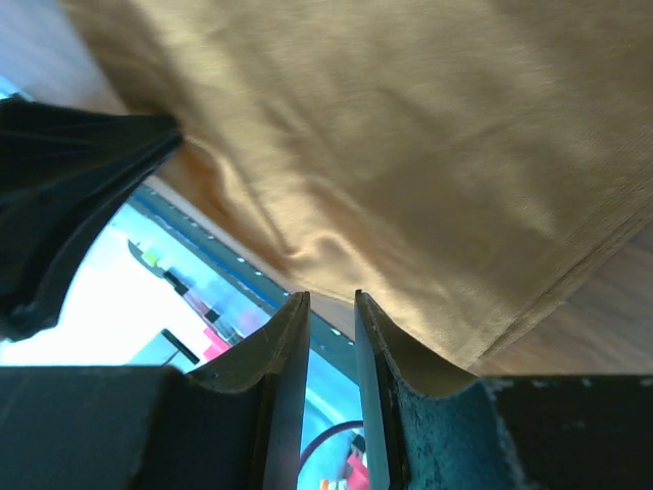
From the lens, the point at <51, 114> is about 0.198m away.
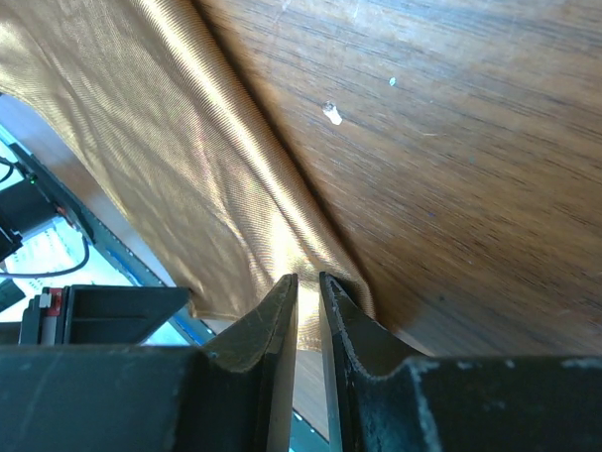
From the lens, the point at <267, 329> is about 0.090m away.
